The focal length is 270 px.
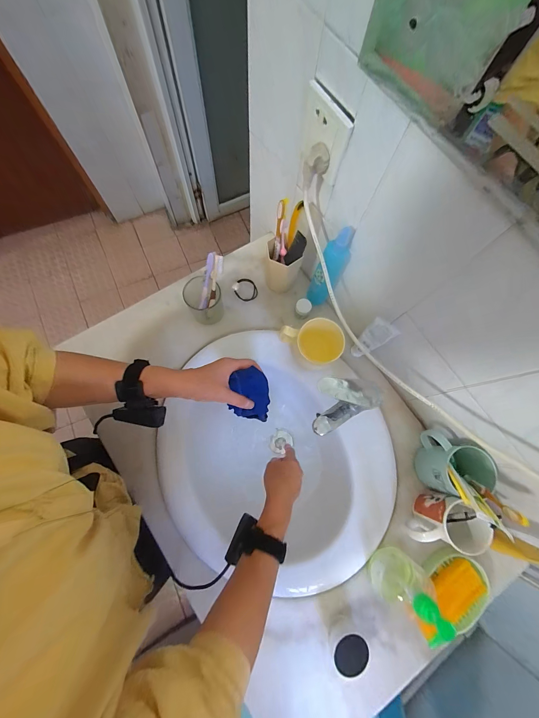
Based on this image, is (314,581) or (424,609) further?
(314,581)

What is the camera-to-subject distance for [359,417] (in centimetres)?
61.2

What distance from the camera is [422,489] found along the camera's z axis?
528 mm

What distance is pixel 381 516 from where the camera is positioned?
0.512 metres

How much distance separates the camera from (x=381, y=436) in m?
0.587

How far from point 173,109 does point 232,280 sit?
1.011 metres

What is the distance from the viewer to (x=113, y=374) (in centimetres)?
37.2

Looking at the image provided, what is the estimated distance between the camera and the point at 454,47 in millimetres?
256

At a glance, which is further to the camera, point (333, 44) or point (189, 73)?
point (189, 73)

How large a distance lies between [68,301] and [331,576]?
1.666 m

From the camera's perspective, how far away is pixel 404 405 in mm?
586

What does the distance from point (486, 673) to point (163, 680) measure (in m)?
1.363

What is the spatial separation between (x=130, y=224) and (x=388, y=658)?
1.936 metres

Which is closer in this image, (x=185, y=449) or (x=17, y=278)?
(x=185, y=449)

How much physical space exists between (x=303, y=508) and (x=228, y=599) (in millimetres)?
258

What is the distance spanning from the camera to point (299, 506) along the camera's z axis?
0.554 metres

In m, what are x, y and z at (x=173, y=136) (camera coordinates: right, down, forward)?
(-0.425, -0.978, 1.260)

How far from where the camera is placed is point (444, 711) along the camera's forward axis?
884 millimetres

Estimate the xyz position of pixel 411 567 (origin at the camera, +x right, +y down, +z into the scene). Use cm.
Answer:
(25.6, 37.9, 47.2)

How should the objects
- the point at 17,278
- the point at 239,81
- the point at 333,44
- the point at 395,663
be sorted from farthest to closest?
the point at 17,278, the point at 239,81, the point at 395,663, the point at 333,44

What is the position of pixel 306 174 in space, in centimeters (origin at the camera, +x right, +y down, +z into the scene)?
(5.6, -27.7, 42.6)

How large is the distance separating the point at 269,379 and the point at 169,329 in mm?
247

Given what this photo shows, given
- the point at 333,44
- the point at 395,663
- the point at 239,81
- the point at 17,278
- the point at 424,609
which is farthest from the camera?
the point at 17,278
